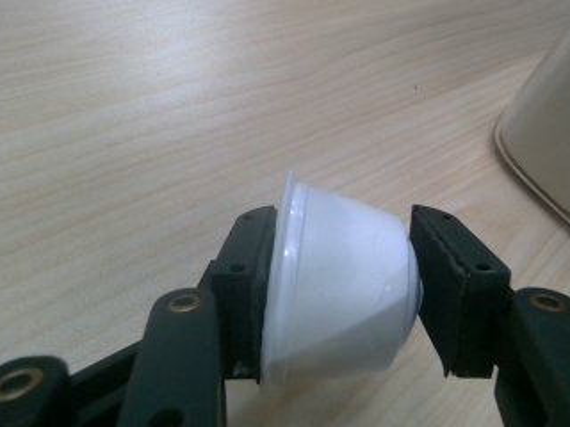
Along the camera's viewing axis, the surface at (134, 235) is 5 inches out.
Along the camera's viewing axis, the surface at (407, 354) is 5 inches out.
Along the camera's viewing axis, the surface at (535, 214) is 7 inches out.
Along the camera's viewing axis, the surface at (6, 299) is 5 inches out.
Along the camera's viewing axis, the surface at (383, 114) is 8 inches out.
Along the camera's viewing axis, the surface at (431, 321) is 3 inches out.
